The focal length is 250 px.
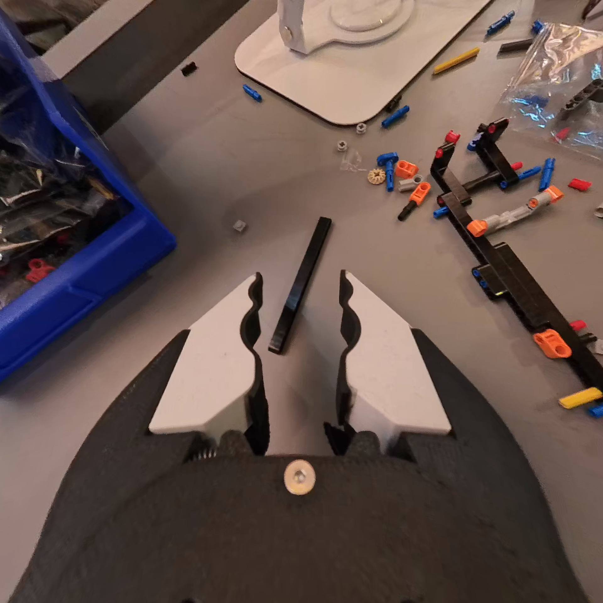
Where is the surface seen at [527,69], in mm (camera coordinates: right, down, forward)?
(173, -178, 194)

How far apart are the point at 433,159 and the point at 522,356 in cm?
14.9

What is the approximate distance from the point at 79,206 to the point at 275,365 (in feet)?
0.52

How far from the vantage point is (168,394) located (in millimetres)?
69

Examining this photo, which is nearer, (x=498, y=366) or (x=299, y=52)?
(x=498, y=366)

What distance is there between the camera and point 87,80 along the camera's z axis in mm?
282

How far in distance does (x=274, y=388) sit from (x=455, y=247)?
151 millimetres

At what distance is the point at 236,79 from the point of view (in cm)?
24.6

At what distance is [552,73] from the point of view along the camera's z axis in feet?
0.62

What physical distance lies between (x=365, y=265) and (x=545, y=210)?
122mm

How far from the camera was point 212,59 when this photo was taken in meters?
0.26

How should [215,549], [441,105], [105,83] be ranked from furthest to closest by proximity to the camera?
1. [105,83]
2. [441,105]
3. [215,549]

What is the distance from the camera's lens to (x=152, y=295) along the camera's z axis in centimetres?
19.4

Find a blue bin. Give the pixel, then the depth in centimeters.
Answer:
(81, 287), 15.4 centimeters

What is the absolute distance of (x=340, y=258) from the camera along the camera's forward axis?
180 mm

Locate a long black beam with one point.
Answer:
(301, 284)

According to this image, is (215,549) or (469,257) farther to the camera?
(469,257)

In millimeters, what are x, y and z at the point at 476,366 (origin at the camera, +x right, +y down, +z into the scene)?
(102, 38, 148)

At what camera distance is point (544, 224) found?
0.540 feet
